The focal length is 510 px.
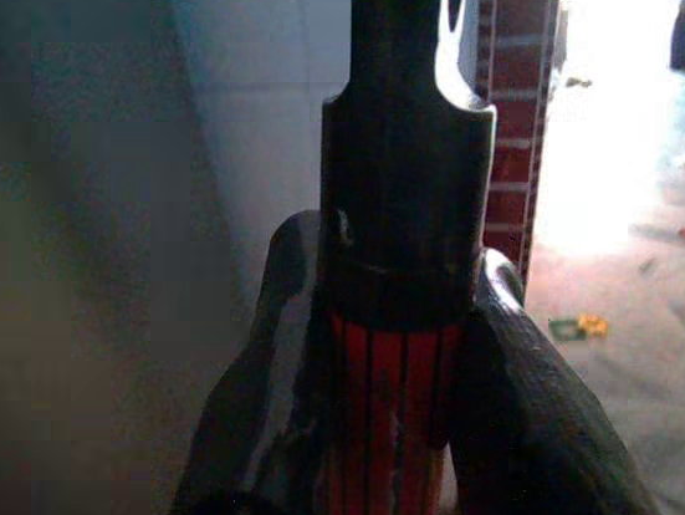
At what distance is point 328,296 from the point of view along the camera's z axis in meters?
0.072

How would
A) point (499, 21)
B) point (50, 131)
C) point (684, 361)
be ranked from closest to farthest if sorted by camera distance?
point (50, 131), point (499, 21), point (684, 361)

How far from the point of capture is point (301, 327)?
0.069 metres

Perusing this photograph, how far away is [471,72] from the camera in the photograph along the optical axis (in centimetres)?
51.8

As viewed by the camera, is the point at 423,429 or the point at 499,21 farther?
the point at 499,21

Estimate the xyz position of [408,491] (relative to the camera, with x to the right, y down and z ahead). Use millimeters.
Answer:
(11, 39, 84)

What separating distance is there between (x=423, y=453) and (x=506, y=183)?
526mm

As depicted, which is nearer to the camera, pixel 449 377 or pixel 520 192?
pixel 449 377

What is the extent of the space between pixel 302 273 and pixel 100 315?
35.1cm

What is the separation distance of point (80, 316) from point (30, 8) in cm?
20.2

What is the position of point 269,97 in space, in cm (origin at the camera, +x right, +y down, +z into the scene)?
(-8.5, -18.7, 59.5)

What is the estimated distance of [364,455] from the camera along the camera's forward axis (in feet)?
0.261

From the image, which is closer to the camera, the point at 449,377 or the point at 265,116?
the point at 449,377

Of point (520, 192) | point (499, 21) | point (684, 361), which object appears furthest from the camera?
point (684, 361)

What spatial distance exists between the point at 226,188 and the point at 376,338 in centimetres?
63.0

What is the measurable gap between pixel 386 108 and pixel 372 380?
3.7cm

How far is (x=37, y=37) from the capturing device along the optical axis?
32.6 cm

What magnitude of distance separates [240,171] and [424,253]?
61.5cm

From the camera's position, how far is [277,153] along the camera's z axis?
2.063 feet

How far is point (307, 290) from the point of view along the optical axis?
7.6 centimetres

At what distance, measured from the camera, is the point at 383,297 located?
6.7cm

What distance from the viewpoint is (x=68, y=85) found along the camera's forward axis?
0.353 metres

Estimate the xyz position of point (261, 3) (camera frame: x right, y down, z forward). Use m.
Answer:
(-0.086, -0.271, 0.543)
